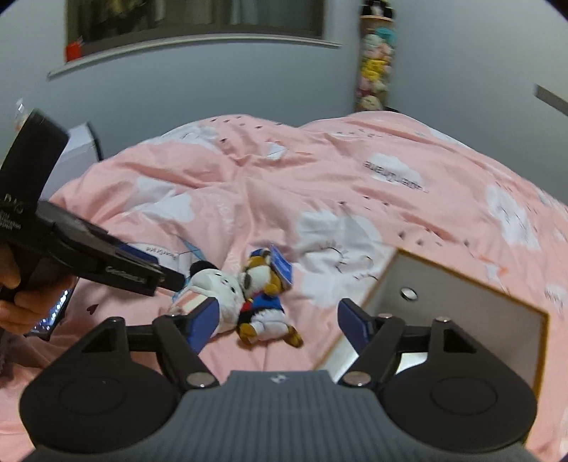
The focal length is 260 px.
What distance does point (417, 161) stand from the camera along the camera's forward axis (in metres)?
0.61

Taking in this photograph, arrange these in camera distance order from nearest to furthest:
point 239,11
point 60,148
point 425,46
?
point 60,148 < point 239,11 < point 425,46

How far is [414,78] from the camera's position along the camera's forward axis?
5.299ft

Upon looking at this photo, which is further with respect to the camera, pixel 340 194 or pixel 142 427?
pixel 340 194

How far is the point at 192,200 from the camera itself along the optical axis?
1.348 ft

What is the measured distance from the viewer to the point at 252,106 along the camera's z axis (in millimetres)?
1518

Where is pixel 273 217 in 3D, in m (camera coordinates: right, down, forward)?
(-0.013, -0.035, 0.446)

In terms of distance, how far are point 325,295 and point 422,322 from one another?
0.14 m

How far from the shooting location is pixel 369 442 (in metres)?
0.04

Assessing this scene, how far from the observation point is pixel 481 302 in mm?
232

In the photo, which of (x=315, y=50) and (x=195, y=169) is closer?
(x=195, y=169)

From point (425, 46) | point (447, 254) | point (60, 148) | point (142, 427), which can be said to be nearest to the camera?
point (142, 427)

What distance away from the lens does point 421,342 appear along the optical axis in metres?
0.08

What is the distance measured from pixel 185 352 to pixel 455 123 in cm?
217.2

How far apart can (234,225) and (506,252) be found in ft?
1.91

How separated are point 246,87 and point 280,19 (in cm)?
65.3

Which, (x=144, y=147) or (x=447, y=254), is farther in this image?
(x=144, y=147)

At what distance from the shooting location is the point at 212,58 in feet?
3.90

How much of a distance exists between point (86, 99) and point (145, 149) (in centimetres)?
93.9

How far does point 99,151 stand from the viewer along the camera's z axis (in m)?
0.64

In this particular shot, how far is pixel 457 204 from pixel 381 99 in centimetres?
179.6

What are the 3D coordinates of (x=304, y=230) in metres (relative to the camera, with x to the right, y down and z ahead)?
(0.038, -0.013, 0.423)

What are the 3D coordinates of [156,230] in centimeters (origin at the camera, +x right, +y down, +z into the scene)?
(-17.5, -1.1, 34.6)
